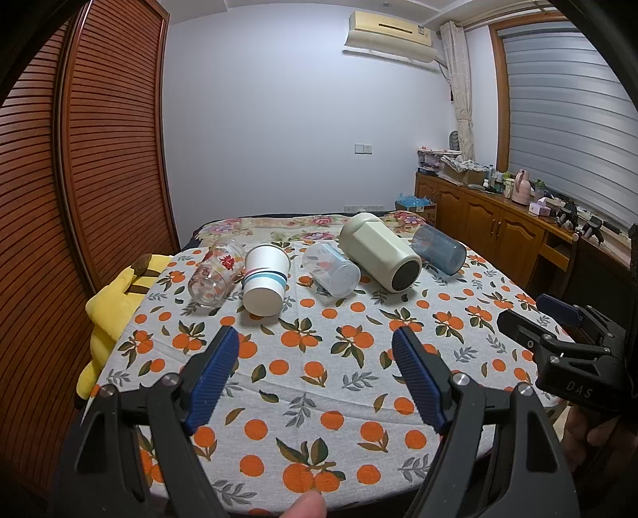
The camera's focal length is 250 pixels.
Question: At which pixel can you see a blue-grey cup, and how far away, in inches? Don't guess: give "none" if it isn't shown.
Answer: column 438, row 249, 15.9 inches

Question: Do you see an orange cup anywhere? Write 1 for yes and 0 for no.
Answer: 0

Question: Find the orange-print cloth and give the pixel. Don't guess: give "none" if it isn't shown.
Answer: column 319, row 382

Question: Do you see a large cream cup anywhere? Write 1 for yes and 0 for no.
Answer: 1

